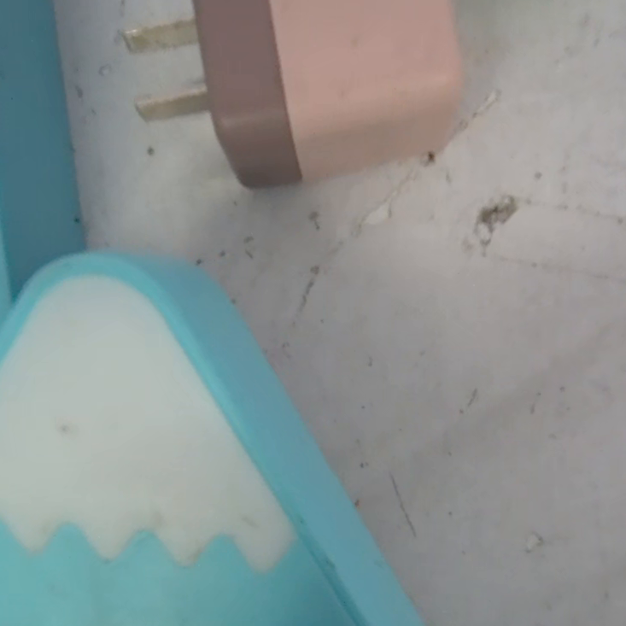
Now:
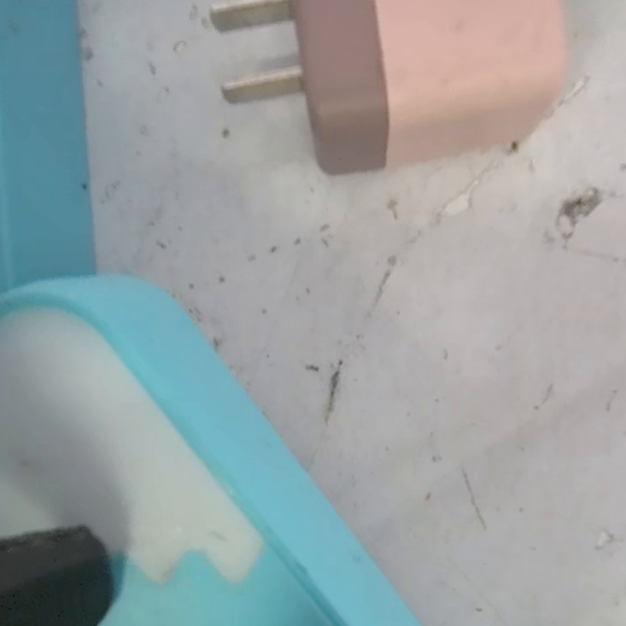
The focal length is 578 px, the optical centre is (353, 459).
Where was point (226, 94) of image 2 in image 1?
[141, 112]
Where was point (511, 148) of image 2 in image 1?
[427, 159]
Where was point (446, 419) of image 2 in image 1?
[372, 425]
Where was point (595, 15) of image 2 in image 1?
[505, 32]
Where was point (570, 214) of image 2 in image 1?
[487, 222]
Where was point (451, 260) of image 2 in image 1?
[373, 269]
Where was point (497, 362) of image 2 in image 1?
[421, 368]
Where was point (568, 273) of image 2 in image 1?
[488, 279]
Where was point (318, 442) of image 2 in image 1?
hidden
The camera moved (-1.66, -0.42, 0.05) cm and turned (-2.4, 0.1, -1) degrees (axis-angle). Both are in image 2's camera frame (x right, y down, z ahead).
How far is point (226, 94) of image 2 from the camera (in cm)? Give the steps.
Match in image 1: (141, 112)
Lens distortion: small, but non-square pixels can throw off triangulation
Estimated depth: about 11.7 cm
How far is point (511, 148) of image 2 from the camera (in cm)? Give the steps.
Match in image 1: (427, 159)
Lens distortion: small, but non-square pixels can throw off triangulation
Estimated depth: about 12.4 cm
